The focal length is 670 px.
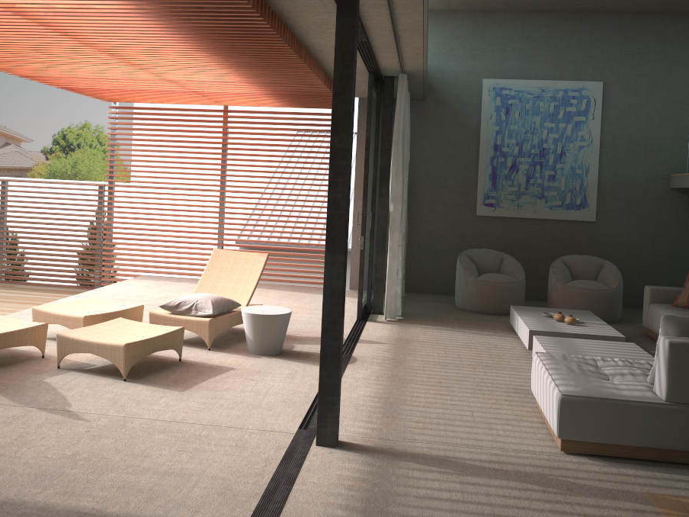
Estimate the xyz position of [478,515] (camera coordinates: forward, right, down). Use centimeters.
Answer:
(337, 64, 123)

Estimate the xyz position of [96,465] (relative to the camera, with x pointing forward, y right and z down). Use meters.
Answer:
(3.73, -1.34, 1.11)

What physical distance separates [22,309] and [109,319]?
3.58 metres

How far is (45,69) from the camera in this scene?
7.57 metres

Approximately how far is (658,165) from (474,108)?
2770mm

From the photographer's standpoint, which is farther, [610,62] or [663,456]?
[610,62]

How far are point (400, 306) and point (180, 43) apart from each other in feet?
13.4

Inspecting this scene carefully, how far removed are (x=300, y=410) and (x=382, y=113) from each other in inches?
206

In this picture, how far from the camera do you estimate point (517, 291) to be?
29.1 feet

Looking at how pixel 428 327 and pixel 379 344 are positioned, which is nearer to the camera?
pixel 379 344

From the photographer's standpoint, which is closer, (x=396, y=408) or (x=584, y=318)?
(x=396, y=408)

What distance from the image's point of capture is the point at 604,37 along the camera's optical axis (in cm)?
971

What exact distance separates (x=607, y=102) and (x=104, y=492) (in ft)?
29.0

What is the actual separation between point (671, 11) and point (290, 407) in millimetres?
8282

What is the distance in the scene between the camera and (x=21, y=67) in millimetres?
7605

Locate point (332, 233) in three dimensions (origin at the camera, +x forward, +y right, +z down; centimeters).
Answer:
(399, -7, -15)

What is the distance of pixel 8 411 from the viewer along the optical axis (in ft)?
14.7

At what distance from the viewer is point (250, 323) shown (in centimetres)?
619

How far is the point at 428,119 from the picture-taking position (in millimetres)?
10125

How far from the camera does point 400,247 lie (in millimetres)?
8205

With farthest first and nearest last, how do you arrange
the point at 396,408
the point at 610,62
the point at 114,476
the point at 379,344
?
the point at 610,62 → the point at 379,344 → the point at 396,408 → the point at 114,476

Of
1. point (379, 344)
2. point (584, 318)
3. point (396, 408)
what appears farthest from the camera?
point (584, 318)

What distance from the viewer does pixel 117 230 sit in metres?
17.3
